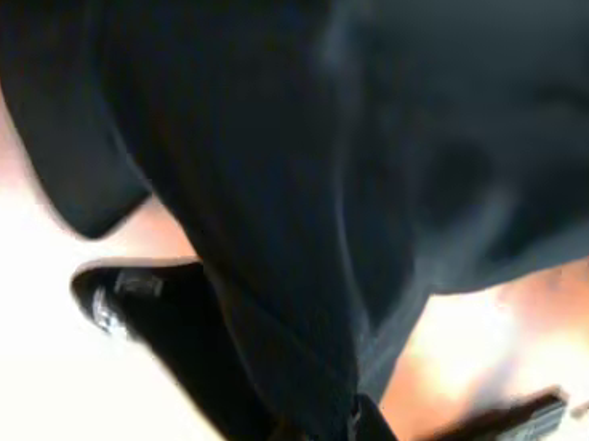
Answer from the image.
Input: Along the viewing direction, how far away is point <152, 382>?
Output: 32.9 cm
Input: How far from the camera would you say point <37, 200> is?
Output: 25.9 cm
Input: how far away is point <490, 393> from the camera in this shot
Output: 57.8 cm
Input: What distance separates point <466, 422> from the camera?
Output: 57.0 cm
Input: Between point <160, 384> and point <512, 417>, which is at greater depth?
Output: point <512, 417>
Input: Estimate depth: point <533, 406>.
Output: 64.1 cm
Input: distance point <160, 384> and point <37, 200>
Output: 14.1 cm
